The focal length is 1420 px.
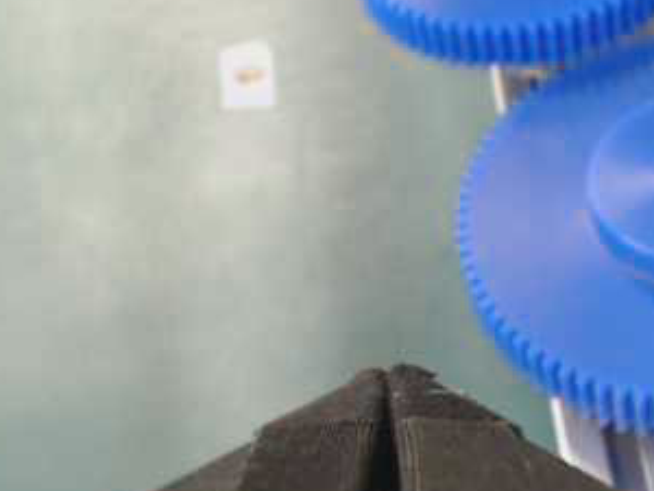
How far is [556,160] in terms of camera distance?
0.353 metres

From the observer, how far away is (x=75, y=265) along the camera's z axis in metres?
0.438

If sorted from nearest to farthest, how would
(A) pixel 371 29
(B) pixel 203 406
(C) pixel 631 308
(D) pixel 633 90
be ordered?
(C) pixel 631 308 < (D) pixel 633 90 < (B) pixel 203 406 < (A) pixel 371 29

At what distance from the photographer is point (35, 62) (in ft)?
1.644

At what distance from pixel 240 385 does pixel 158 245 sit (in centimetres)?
6.2

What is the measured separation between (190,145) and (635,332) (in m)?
0.189

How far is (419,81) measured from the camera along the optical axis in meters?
0.454

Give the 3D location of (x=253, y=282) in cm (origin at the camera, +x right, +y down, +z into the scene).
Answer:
(-2.1, 1.1, 41.7)

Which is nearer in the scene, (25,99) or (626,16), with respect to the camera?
(626,16)

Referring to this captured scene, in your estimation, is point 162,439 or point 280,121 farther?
point 280,121

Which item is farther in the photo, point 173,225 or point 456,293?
point 173,225

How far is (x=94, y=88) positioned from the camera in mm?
486

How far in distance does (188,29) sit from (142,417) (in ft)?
0.513

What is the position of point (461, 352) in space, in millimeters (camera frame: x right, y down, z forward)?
(37, 29, 385)

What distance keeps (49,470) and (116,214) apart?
91 millimetres

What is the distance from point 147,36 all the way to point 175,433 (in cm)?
16.4

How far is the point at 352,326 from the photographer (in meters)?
0.399

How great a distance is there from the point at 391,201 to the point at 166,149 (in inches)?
3.17

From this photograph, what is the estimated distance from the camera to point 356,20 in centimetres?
47.9

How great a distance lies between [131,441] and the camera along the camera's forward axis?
391 millimetres

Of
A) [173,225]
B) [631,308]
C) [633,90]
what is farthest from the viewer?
[173,225]

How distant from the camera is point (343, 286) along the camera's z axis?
408 millimetres

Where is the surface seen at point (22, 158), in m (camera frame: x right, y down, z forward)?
(-0.099, -0.028, 0.473)
